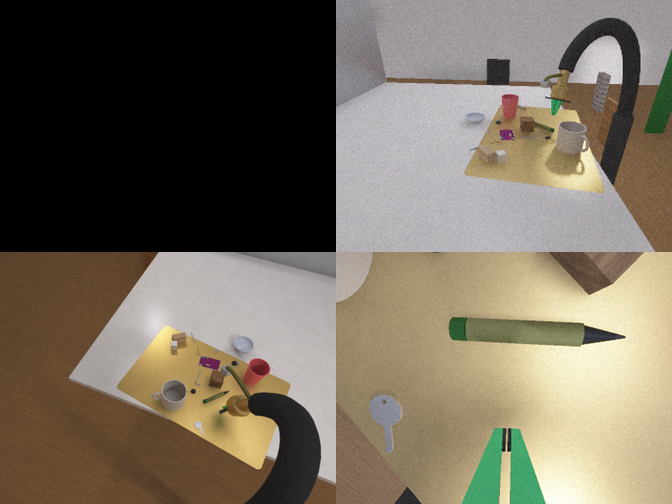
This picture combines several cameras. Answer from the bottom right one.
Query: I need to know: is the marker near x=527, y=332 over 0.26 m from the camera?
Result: no
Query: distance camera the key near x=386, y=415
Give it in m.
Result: 0.196 m
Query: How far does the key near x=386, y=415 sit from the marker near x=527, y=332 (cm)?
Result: 13.5 cm
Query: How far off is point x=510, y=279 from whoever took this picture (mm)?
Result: 166 mm
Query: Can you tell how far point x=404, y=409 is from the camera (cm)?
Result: 19.6 cm
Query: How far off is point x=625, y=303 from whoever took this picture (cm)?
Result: 16.1 cm
